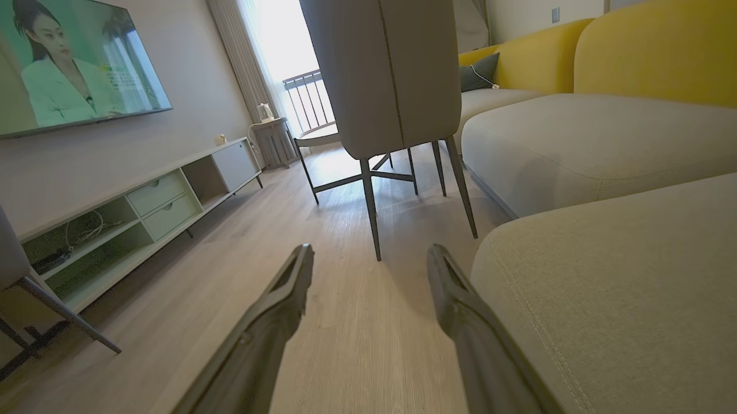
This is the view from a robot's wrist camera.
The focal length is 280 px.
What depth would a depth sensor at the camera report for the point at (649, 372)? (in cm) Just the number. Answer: 23
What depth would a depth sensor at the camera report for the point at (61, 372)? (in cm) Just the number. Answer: 102
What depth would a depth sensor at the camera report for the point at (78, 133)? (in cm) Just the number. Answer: 168
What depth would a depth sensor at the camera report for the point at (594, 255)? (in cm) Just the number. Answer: 36
